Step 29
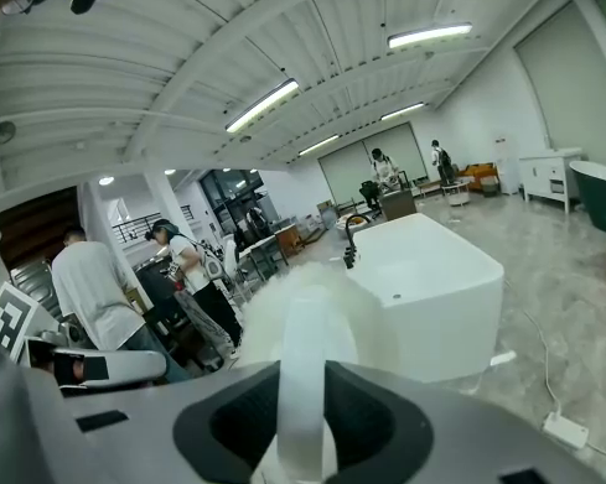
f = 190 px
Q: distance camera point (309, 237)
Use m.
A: Point (309, 237) sits about 6.02m away.
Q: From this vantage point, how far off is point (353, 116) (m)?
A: Point (353, 116) sits about 4.66m away.
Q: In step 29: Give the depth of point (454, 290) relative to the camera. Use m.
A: Somewhere near 0.56m.
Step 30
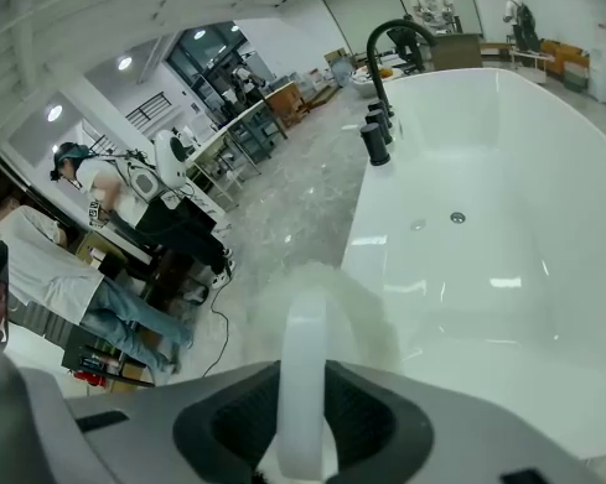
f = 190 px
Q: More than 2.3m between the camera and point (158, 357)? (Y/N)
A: N
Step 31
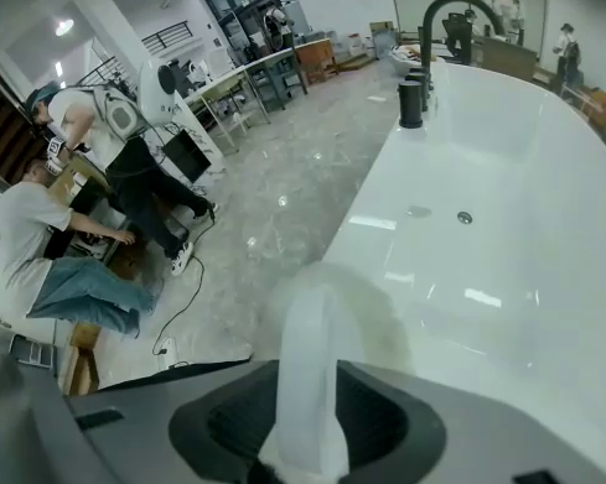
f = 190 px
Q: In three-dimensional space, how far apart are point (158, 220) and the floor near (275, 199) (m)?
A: About 0.81m apart.
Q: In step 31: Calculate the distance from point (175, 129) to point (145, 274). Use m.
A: 1.28m
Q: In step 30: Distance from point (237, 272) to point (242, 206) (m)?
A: Straight line: 1.06m.
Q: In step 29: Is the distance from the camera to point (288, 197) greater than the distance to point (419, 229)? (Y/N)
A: Y
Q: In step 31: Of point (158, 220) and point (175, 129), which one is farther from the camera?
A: Point (175, 129) lies farther out.
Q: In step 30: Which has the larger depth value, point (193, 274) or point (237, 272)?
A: Point (193, 274) is deeper.
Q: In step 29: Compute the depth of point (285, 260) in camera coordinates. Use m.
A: It's roughly 4.36m from the lens.
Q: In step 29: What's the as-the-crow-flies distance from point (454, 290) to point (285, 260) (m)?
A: Somewhere around 3.93m.
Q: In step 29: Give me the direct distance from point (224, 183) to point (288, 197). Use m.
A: Around 2.72m, point to point.
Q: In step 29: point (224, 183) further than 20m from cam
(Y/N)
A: N
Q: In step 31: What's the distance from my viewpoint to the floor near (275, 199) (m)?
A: Roughly 1.26m from the viewpoint.
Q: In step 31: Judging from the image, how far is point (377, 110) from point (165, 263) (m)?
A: Approximately 2.38m.
